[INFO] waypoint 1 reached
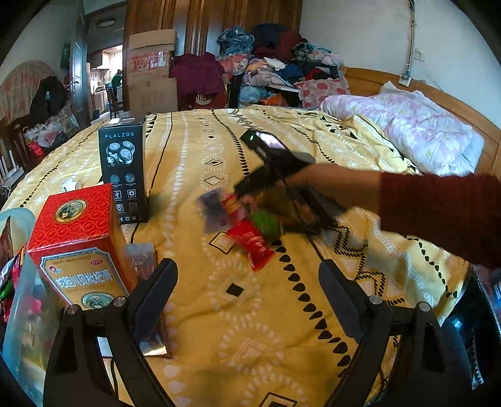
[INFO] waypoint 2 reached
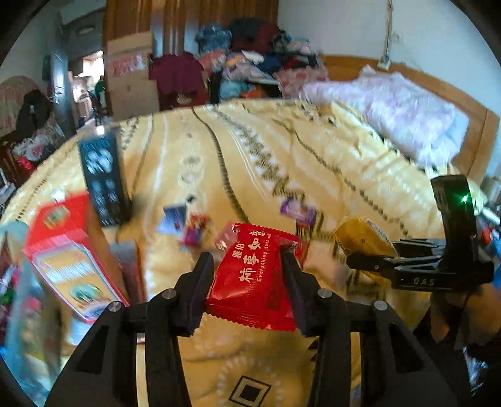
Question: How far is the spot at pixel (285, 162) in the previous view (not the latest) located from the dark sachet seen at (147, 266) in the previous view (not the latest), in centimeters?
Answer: 25.7

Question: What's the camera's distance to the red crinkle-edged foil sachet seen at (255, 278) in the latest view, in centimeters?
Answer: 10.4

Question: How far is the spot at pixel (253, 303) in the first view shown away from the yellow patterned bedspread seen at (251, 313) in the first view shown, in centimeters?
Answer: 1.5

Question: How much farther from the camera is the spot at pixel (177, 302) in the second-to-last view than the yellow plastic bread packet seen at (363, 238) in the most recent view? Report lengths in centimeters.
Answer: 3.4

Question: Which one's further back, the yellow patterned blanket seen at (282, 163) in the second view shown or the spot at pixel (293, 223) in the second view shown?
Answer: yellow patterned blanket seen at (282, 163) in the second view shown

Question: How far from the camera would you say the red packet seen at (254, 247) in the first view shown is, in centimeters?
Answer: 28.7

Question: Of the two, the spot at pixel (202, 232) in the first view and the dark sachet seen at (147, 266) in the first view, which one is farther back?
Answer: spot at pixel (202, 232) in the first view

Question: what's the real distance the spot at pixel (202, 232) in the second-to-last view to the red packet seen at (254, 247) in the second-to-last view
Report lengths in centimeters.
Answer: 9.4

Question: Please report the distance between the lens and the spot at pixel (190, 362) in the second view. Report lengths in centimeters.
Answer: 15.8

